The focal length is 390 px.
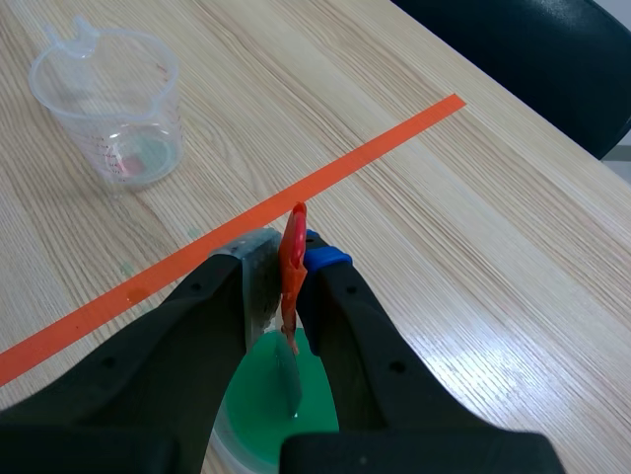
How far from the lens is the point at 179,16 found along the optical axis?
1.408ft

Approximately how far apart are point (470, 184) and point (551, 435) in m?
0.214

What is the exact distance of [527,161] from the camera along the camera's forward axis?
1.281ft

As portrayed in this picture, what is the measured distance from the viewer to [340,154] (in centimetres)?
36.2

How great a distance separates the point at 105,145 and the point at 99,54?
0.071 meters

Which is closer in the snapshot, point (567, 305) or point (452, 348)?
point (452, 348)

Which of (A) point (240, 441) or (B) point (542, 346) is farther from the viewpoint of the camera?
(B) point (542, 346)

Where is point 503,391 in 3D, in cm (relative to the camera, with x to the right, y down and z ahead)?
(13.1, 11.3, 27.5)

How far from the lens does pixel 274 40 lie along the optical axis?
0.430 m

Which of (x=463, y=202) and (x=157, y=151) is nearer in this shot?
(x=157, y=151)

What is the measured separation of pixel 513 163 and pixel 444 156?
7.3cm

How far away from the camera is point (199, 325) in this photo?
0.083m

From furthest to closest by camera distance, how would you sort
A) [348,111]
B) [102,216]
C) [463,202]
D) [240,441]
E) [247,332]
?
[348,111] → [463,202] → [102,216] → [240,441] → [247,332]

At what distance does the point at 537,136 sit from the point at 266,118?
288mm

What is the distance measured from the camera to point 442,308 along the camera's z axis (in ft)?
0.985

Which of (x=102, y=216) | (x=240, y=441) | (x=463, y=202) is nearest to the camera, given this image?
(x=240, y=441)

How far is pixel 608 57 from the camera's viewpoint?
40.1 cm

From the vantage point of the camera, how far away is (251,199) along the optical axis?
0.325m

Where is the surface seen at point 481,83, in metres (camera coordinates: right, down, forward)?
(0.185, -0.175, 0.442)

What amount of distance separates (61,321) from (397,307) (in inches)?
9.35

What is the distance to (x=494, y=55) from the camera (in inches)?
18.27

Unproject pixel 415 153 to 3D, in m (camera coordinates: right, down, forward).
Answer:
(0.091, -0.079, 0.375)

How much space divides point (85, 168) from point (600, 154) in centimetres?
50.9
